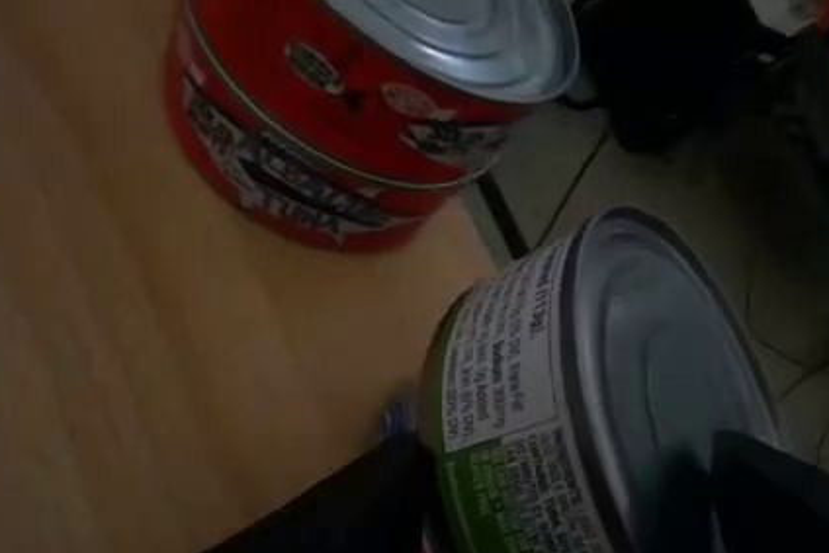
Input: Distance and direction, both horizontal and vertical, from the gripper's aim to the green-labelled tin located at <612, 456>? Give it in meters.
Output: right 0.003 m, then up 0.012 m
